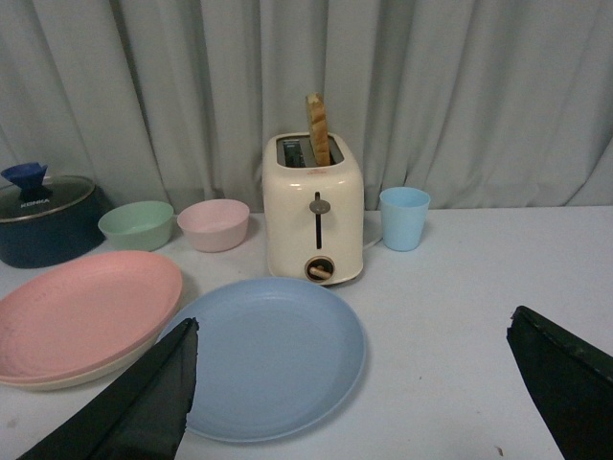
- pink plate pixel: [81, 311]
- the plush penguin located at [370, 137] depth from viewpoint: not visible
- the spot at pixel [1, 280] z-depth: 56 cm
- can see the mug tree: NO
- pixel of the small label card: no small label card in this image
